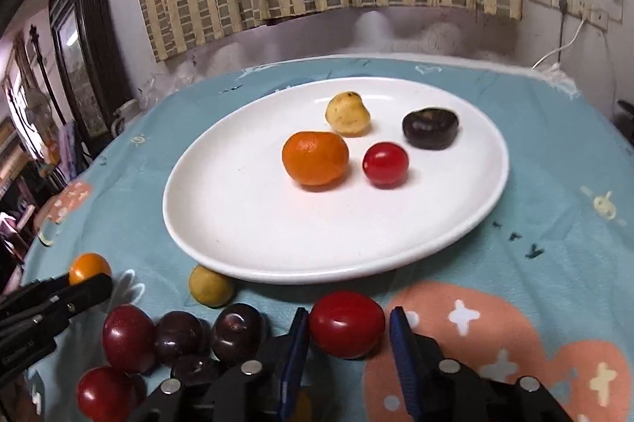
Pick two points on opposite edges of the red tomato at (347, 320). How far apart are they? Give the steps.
Real size ≈ 3.0 cm
Endpoints: (347, 290), (347, 359)
Apparent size = 359 - 290 = 69 px
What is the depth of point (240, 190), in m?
0.199
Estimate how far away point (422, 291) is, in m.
0.134
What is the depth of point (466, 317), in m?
0.121
